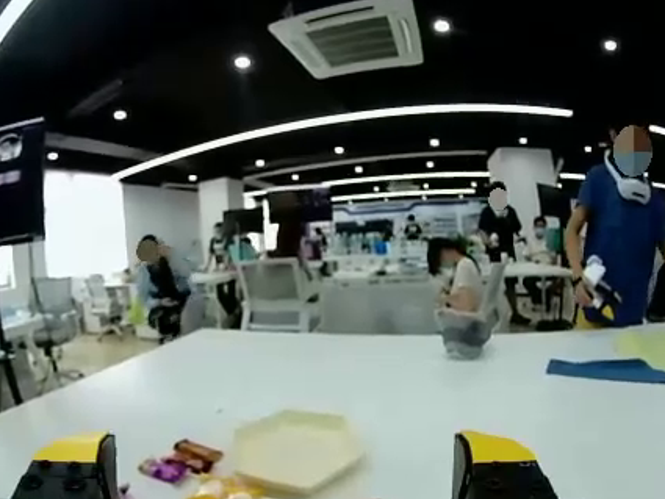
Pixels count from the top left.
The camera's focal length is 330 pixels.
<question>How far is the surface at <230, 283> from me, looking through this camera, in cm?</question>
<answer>roughly 435.3 centimetres</answer>
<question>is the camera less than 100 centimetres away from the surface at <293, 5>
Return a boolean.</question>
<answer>false</answer>
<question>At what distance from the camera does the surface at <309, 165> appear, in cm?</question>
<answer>roughly 577.0 centimetres</answer>
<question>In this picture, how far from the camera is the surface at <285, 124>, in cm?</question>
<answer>roughly 413.6 centimetres</answer>
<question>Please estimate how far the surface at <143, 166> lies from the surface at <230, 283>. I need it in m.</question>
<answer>roughly 2.562 metres</answer>
